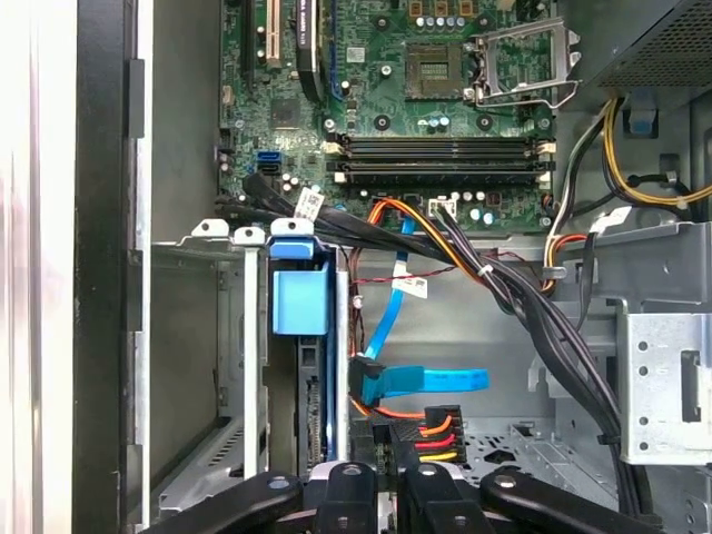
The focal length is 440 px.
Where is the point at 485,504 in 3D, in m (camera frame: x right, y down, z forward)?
(0.033, 0.058, 0.109)

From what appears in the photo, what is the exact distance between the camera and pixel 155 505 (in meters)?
0.182

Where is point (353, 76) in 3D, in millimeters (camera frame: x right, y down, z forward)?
(0, -145, 327)

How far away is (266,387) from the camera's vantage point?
0.189m

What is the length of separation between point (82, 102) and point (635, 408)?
0.249 m

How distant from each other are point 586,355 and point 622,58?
0.577 ft

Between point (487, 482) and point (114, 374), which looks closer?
point (487, 482)

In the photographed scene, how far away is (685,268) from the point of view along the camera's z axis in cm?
19.0

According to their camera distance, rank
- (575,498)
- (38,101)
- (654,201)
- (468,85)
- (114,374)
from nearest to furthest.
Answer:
1. (575,498)
2. (114,374)
3. (654,201)
4. (468,85)
5. (38,101)

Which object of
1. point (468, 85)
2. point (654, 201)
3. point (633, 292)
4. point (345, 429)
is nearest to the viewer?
point (345, 429)

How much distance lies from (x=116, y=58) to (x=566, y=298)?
0.285m

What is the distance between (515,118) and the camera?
0.323m

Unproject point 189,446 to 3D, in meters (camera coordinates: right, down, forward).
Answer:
(-0.097, 0.103, 0.259)

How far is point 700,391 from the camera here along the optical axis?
0.175m

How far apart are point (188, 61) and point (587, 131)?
0.898 ft

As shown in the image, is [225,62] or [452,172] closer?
[452,172]

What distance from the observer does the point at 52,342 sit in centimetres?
34.7

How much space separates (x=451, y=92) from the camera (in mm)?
323

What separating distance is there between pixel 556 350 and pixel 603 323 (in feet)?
0.444

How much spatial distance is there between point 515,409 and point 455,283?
107mm

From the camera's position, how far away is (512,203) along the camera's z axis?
1.058ft

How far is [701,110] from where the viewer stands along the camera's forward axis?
32.3 centimetres

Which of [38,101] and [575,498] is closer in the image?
[575,498]
